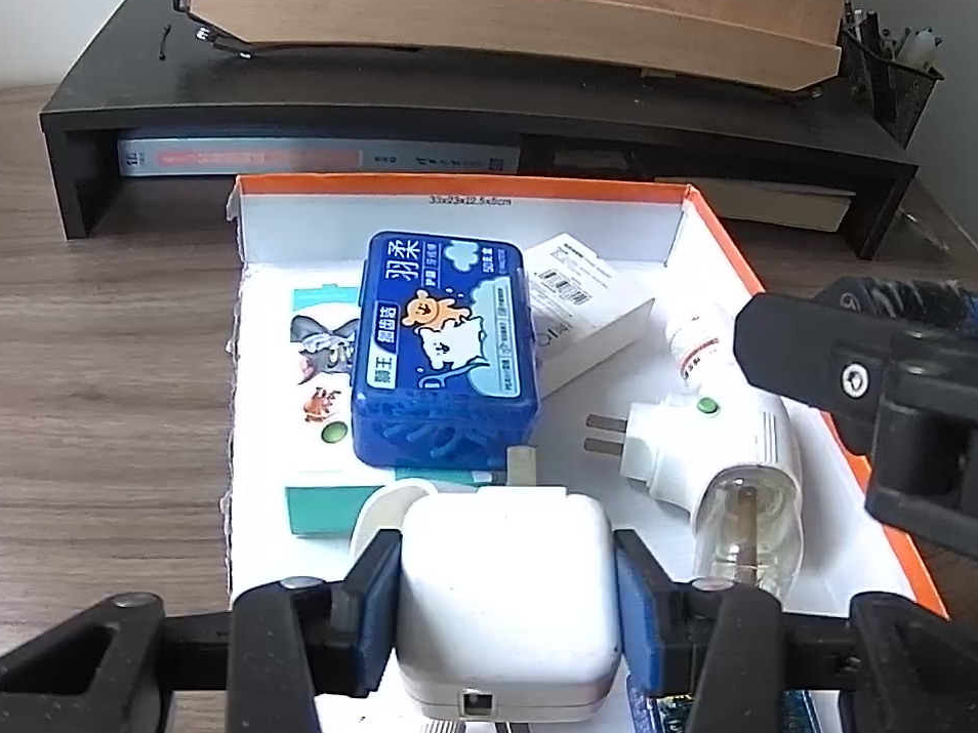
Query: If this image loads line by line from the top down, which of the charger or the white plug appears on screen first?
Result: the white plug
Query: Would a gripper entering from the left border of the photo reach the white plug sooner than one entering from the right border?
Result: no
Query: After a horizontal flip of this frame, like a selfie preview, where would the white plug appear: right or left?
Result: left
Query: If this were one lens of a stereo pair, which would show the smaller disparity between left and right images: the white plug or the charger?
Result: the white plug
